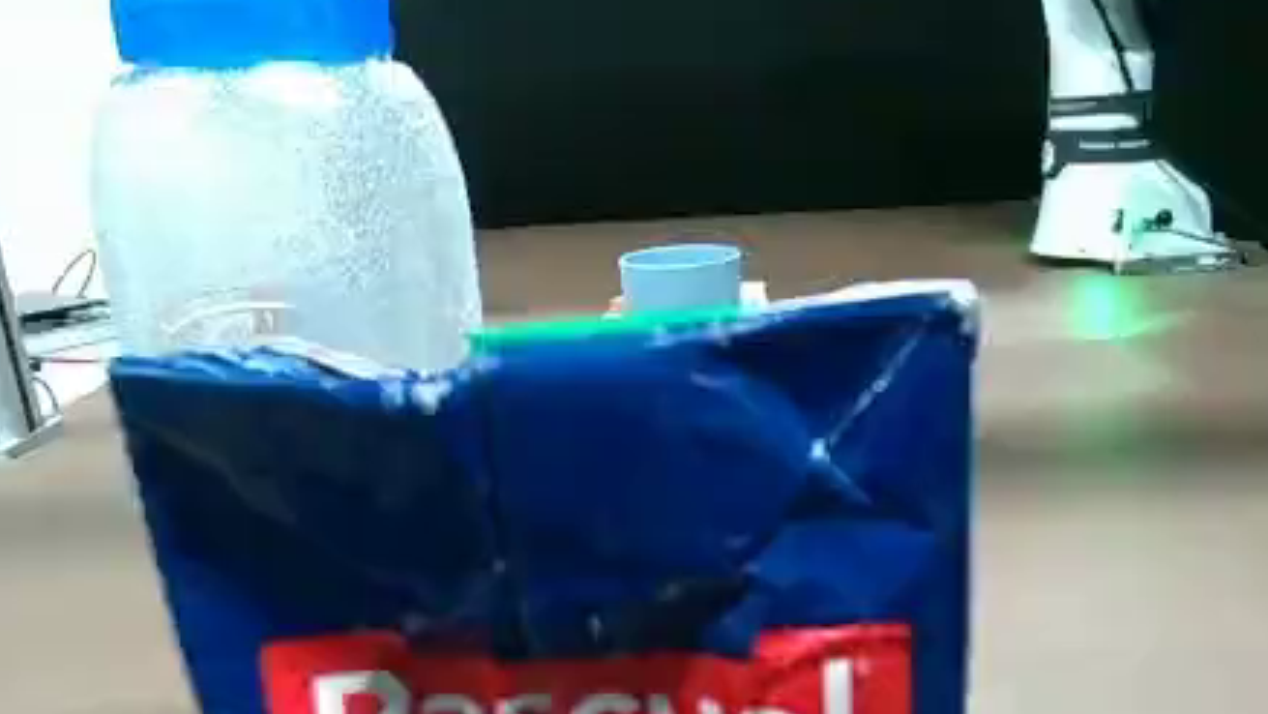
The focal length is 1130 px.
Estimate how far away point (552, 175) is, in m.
1.892
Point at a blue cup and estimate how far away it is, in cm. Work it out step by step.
Location: (686, 274)
Edges: (622, 278), (741, 278)
Span in pixels = 741 − 622 = 119 px
Actual span ≈ 7.4 cm
Depth = focal length × actual span ÷ span in pixels = 1130 × 7.4 ÷ 119 = 70.3 cm
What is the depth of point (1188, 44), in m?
1.284
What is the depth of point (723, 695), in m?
0.082
